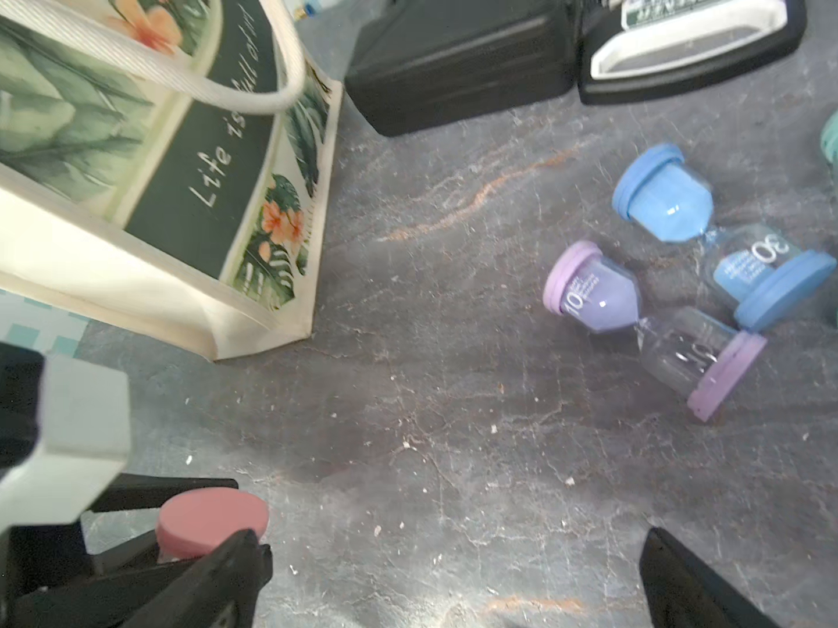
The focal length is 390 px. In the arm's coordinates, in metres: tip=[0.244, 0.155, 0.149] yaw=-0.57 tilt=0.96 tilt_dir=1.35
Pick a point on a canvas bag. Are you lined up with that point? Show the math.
Canvas bag: pixel (126, 202)
Going straight down, the gripper lands at: (567, 540)
Offset right in the image ≈ -0.208 m
Offset up in the image ≈ 0.167 m
Image right, in the arm's axes = (cos(yaw), sin(yaw)) = (cos(-0.57), sin(-0.57)) = (0.842, -0.540)
Image up, in the arm's axes = (-sin(yaw), cos(yaw)) = (0.540, 0.842)
Move = offset right × image right + offset up × image up = -0.208 × (0.842, -0.540) + 0.167 × (0.540, 0.842) = (-0.085, 0.253) m
New position = tip + move = (0.244, 0.155) + (-0.085, 0.253) = (0.159, 0.408) m
Distance to move = √((-0.085)² + 0.253²) = 0.267 m
Lined up (within 0.02 m)? 0.267 ≥ 0.02, so no
